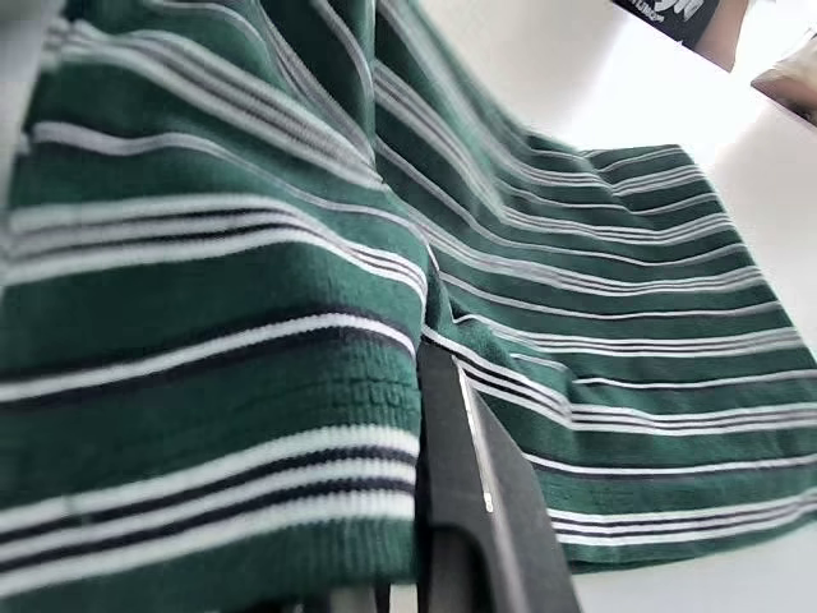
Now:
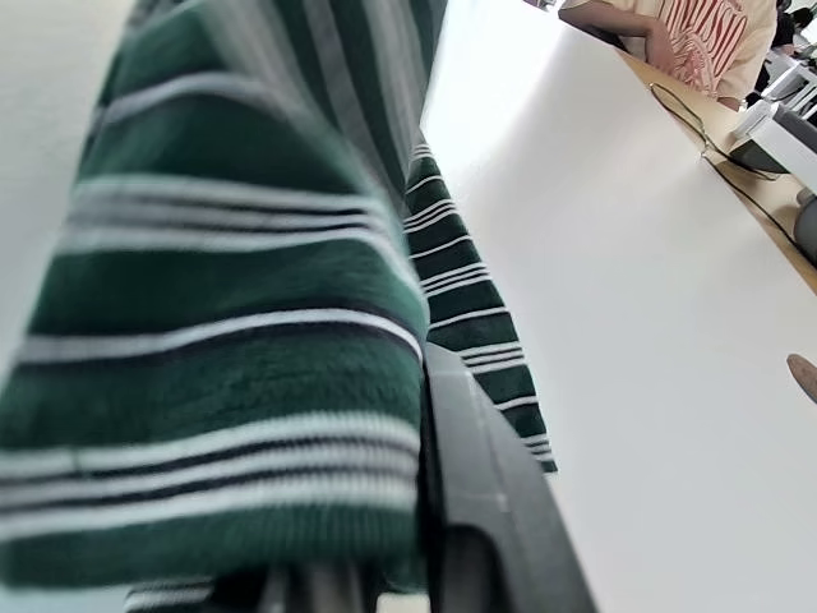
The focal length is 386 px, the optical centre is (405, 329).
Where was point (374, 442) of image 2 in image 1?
moved
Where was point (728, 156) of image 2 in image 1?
out of view
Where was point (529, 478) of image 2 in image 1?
on the gripper
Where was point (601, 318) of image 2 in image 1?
out of view
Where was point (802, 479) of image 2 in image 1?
out of view
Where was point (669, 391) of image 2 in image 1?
out of view
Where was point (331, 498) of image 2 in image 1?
moved
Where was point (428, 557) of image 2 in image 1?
on the gripper
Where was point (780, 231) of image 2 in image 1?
out of view
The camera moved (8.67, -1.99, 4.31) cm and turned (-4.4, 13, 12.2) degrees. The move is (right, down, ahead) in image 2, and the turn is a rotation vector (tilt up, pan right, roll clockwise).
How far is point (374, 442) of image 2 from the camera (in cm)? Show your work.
In image 1: it moved, so can't triangulate
Depth by eye ≈ 6.4 cm
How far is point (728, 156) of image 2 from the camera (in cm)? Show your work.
In image 1: out of view, so can't triangulate
Depth by eye ≈ 53.7 cm
